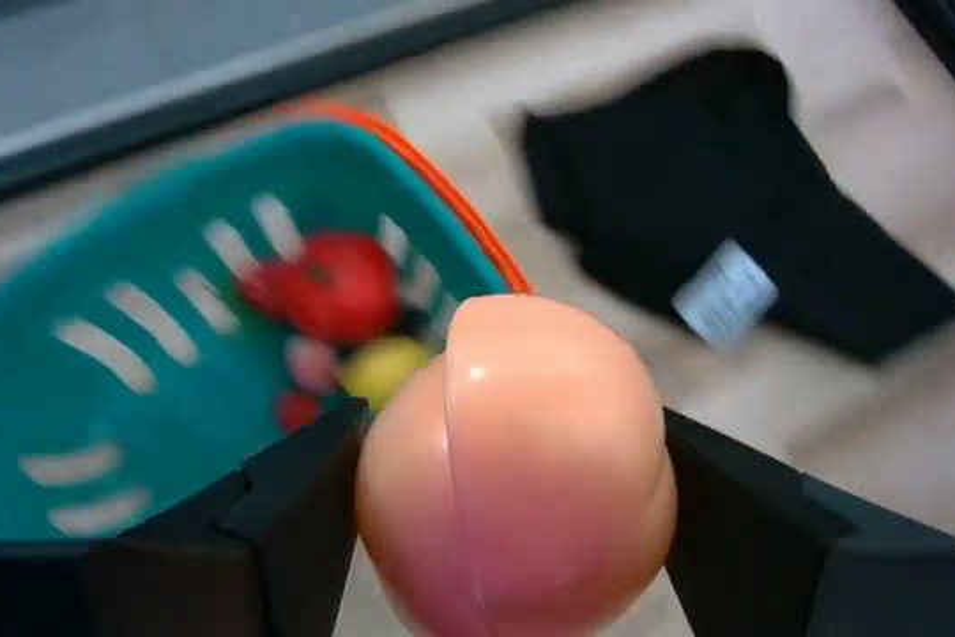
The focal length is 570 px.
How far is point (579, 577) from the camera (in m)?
0.077
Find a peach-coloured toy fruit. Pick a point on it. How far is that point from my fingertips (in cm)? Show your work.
Where the fingertips would meet: at (500, 424), depth ≈ 11.0 cm
Peach-coloured toy fruit: at (519, 496), depth ≈ 7.6 cm
Forward = object depth - fingertip depth = 7.6 - 11.0 = -3.4 cm
Right of the fingertips ≈ -0.1 cm
Down from the fingertips ≈ 0.4 cm
Total distance = √(forward² + right² + down²) = √((-3.4)² + (-0.1)² + 0.4²) = 3.4 cm
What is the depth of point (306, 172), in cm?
28.9
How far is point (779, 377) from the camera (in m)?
0.366
